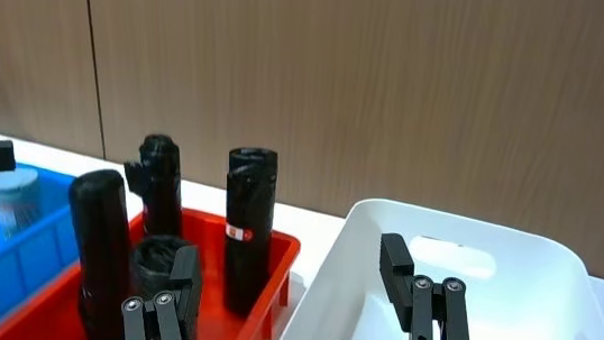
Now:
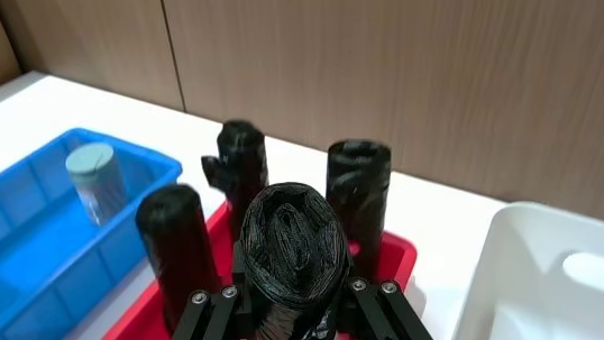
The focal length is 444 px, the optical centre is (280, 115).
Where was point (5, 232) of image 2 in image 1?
out of view
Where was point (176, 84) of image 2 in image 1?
[99, 134]
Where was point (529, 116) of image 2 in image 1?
[390, 150]
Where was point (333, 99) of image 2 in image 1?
[240, 142]
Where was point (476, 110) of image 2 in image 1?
[352, 148]
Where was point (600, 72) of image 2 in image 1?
[432, 114]
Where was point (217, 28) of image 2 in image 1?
[142, 81]
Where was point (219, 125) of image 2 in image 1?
hidden
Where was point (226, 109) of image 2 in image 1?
hidden
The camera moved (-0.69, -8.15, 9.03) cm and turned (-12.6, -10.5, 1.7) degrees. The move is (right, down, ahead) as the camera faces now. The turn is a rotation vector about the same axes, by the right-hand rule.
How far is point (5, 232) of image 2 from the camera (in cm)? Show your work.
Match in image 1: out of view, so can't triangulate
Estimated depth ≈ 48.1 cm
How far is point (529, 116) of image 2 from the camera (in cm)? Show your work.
Match in image 1: (390, 150)
Lens distortion: small
Corrected for the turn = (390, 150) rotated by (12.6, 10.5, -1.7) degrees = (483, 46)
Disparity in y = 46 - 116 = -70 px
Pixels from centre = 46 - 115 = -69 px
Depth = (focal length · move down - pixels from centre · move ahead) / disparity = (444 · (-8.15) - (-69) · 9.03) / (-70) = (-3618.6 - (-623.07)) / (-70) = -2995.53 / (-70) = 42.8 cm
